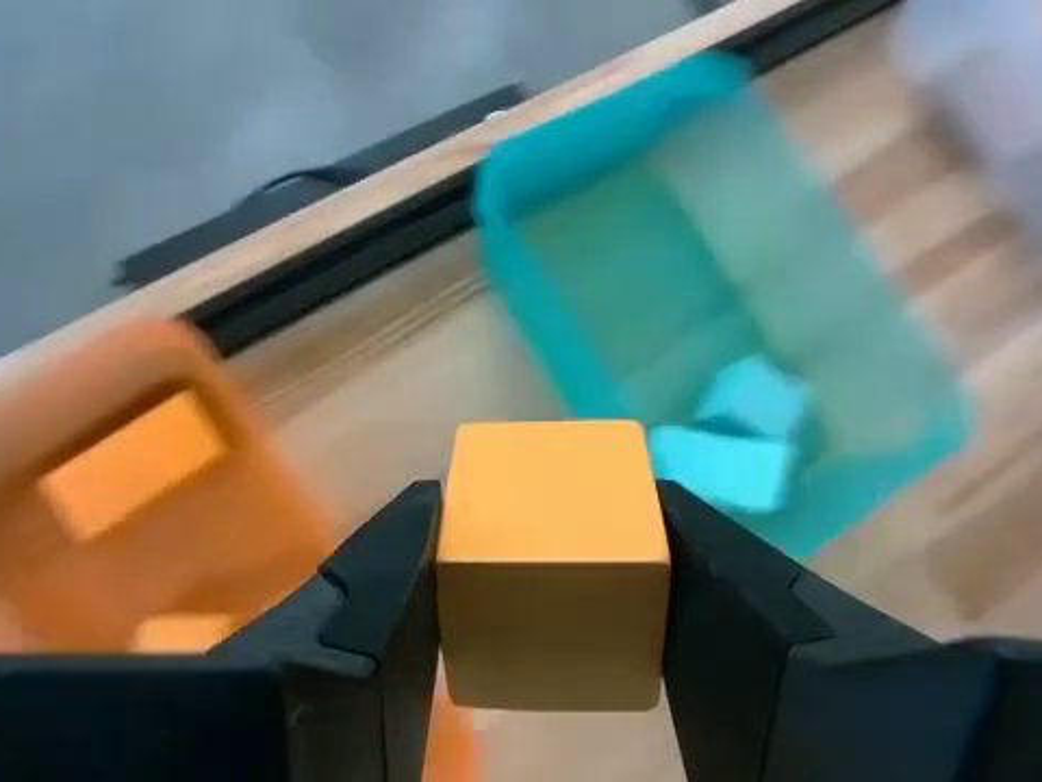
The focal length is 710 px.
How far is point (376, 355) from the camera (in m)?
0.30
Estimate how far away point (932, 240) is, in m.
0.35
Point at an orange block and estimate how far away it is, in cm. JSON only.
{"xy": [552, 559], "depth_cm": 8.4}
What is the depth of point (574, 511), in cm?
9.2
